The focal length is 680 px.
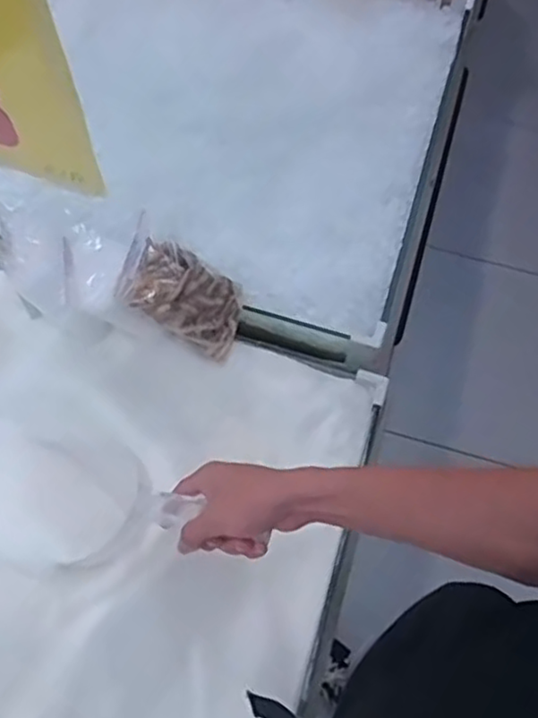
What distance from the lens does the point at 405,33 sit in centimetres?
111.9

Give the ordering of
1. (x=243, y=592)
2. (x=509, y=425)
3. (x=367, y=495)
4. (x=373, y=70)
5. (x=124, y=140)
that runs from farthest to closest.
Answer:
(x=509, y=425)
(x=373, y=70)
(x=124, y=140)
(x=243, y=592)
(x=367, y=495)

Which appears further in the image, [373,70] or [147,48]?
[373,70]

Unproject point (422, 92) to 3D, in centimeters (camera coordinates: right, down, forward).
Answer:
(24.2, -41.8, 104.1)

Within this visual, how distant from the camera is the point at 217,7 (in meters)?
0.997

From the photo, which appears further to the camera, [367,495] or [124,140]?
[124,140]

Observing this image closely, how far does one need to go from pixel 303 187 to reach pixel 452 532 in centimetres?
60.1

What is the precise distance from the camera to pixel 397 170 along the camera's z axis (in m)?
0.989

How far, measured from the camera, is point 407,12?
1.159 metres

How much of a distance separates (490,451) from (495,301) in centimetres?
41.7

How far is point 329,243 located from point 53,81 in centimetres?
54.3

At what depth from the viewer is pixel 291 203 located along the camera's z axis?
3.106ft

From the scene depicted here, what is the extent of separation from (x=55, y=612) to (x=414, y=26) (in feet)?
3.474

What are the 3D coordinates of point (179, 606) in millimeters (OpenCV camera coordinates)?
(-88, 245, 679)

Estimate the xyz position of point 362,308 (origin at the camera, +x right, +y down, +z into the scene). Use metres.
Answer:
(0.127, -0.069, 0.908)

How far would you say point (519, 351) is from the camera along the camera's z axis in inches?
70.67

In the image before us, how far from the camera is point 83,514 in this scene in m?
0.687

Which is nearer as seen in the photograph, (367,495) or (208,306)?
(367,495)

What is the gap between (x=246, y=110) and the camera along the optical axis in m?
0.959

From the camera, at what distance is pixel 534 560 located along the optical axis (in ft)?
1.521

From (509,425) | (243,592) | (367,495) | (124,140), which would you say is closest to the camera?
(367,495)

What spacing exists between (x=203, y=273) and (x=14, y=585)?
1.275 ft

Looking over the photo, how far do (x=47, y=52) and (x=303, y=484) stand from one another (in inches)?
14.09
